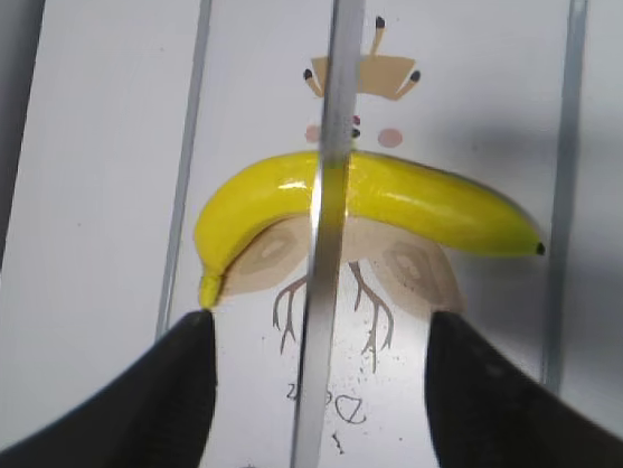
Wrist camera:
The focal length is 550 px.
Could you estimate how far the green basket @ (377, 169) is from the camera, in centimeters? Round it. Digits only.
no green basket in this image
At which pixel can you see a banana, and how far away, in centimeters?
(361, 195), 27 centimeters
